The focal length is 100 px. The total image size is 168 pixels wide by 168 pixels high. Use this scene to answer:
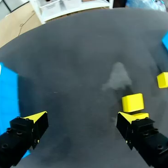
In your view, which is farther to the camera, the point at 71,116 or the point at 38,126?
the point at 71,116

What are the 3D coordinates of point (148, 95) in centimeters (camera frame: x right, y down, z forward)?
(14.5, 2.8, 18.2)

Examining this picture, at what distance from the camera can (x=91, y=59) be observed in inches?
8.41

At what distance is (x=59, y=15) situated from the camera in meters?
1.102

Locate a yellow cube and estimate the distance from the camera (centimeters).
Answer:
(132, 101), 15.4 centimeters

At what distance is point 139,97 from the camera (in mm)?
154

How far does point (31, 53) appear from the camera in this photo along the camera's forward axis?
23.2 cm

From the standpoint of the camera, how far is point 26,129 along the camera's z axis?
6.3 cm

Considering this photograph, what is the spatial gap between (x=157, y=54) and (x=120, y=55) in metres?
0.124

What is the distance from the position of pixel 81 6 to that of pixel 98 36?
4.288 feet

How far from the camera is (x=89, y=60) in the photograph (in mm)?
213

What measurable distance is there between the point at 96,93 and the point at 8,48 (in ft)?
1.129

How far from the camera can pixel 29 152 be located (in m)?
0.163

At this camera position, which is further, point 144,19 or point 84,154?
point 144,19

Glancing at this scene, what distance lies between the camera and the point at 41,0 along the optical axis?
2.675 feet

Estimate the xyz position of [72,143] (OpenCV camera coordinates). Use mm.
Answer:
(-23, 124, 171)

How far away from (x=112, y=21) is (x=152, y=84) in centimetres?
21.8

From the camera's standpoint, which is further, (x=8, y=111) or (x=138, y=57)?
(x=138, y=57)
